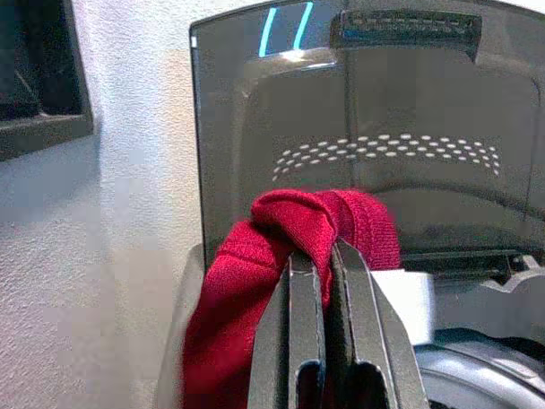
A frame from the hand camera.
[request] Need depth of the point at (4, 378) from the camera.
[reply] roughly 31.9cm
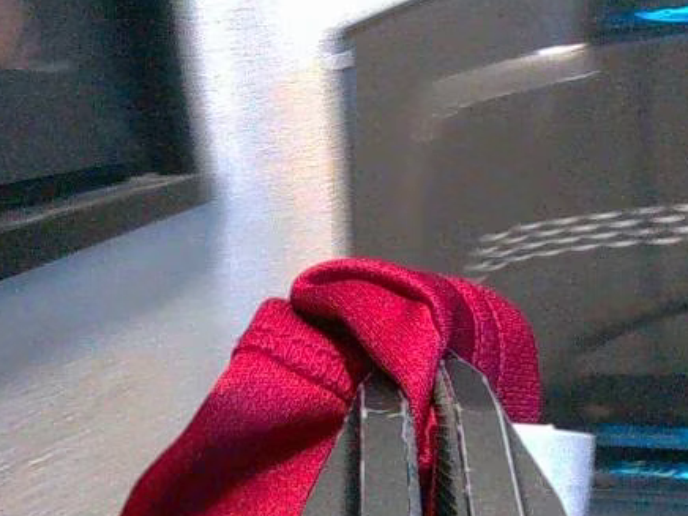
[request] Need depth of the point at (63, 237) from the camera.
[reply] roughly 34.9cm
